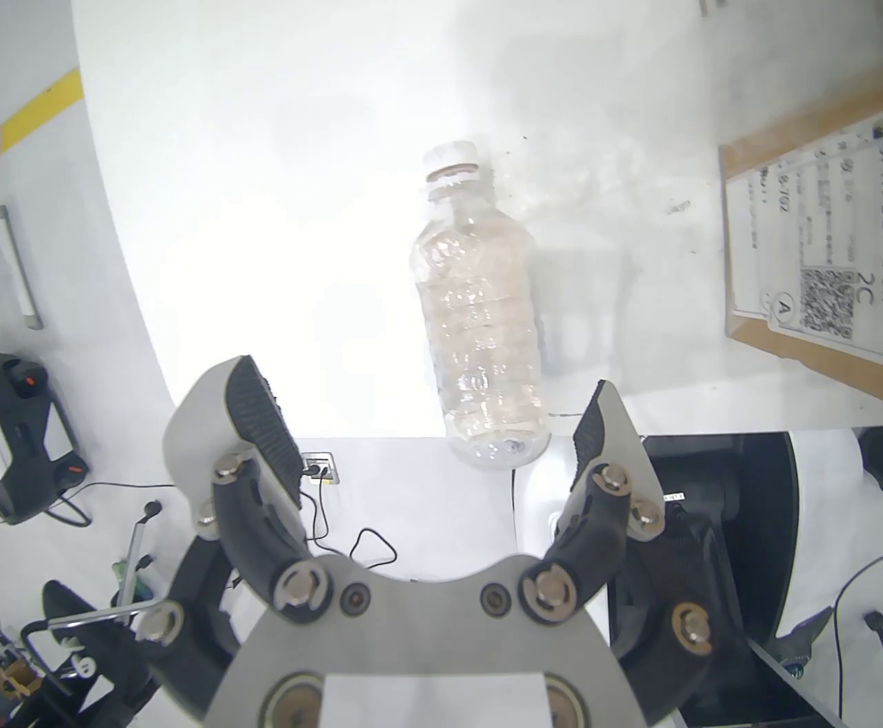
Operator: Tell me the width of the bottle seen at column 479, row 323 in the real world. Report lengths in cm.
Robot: Just about 6.3 centimetres.
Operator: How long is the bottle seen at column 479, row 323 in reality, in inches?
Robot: It's about 7.1 inches long.
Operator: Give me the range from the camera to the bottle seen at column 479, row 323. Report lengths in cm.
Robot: 18.2 centimetres or so.
